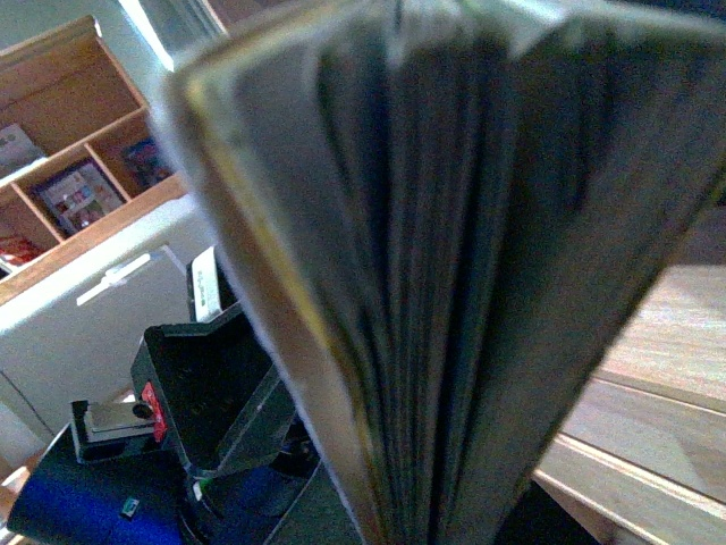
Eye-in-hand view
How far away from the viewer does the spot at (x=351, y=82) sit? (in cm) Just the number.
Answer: 6.8
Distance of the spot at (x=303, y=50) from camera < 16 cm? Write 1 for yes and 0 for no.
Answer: 1
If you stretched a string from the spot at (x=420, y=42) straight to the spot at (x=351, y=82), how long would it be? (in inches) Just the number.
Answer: 0.5
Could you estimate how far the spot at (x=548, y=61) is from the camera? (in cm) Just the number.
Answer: 7.1
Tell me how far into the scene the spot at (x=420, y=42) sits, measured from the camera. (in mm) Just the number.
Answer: 68
